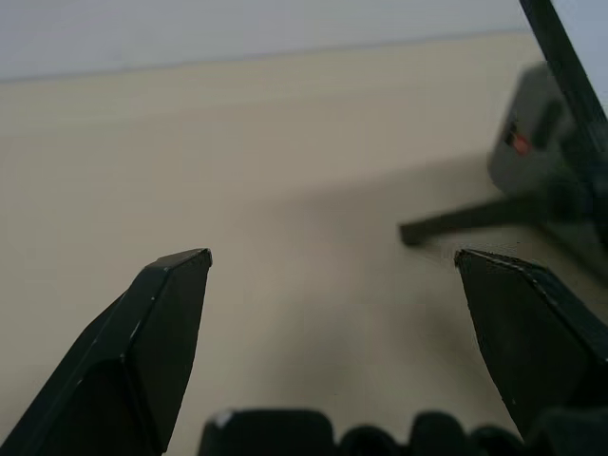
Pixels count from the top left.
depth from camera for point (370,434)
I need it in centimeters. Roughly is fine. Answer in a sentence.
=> Point (370,434) has a depth from the camera of 6 cm.
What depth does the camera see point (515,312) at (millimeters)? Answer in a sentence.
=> Point (515,312) is at a depth of 76 mm.
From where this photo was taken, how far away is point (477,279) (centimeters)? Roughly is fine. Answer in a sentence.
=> The z-distance from the camera to point (477,279) is 9 cm.
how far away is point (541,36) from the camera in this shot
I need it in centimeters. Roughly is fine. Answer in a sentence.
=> In this image, the depth of point (541,36) is roughly 10 cm.
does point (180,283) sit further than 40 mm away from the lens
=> yes
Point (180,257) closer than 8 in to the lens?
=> yes
